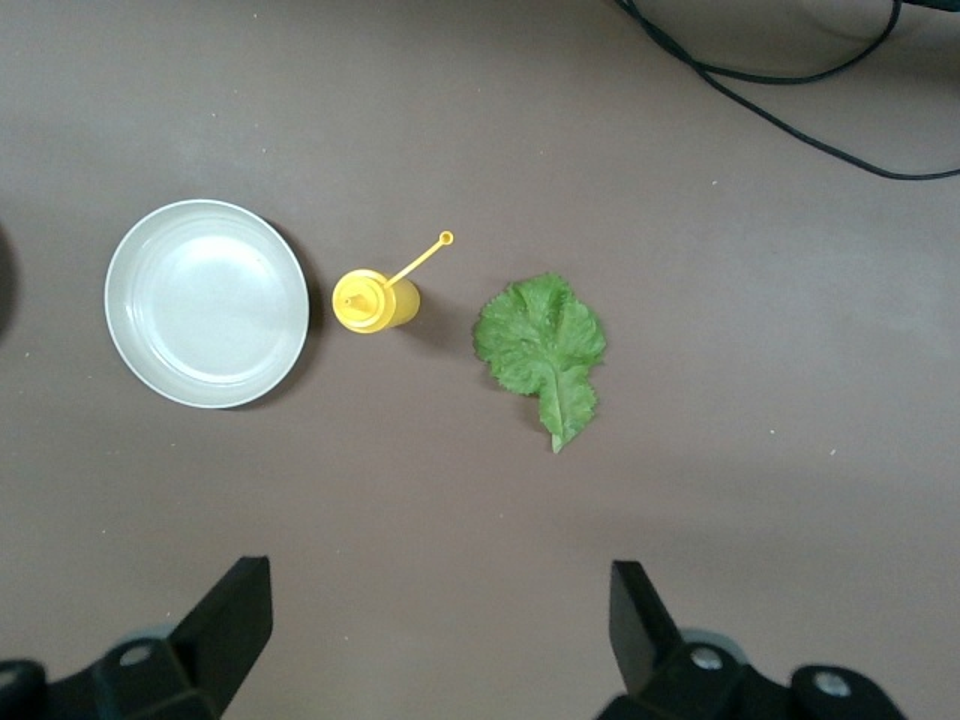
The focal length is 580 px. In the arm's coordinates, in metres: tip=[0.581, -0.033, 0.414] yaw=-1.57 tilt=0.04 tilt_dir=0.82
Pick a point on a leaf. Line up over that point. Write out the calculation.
Leaf: at (537, 338)
Where the gripper would land: (482, 386)
Gap right in the image ~ 0.054 m
Gap up in the image ~ 0.048 m
Image right, in the arm's axes = (cos(yaw), sin(yaw)) = (cos(-1.57), sin(-1.57)) = (0.001, -1.000)
Image up, in the arm's axes = (-sin(yaw), cos(yaw)) = (1.000, 0.001)
Move = gap right * image right + gap up * image up = 0.054 * (0.001, -1.000) + 0.048 * (1.000, 0.001) = (0.048, -0.054) m
New position = tip + move = (0.581, -0.033) + (0.048, -0.054) = (0.629, -0.087) m
Distance to move = sqrt(0.048**2 + (-0.054)**2) = 0.072 m
Lined up already (within 0.02 m)? 0.072 >= 0.02, so no
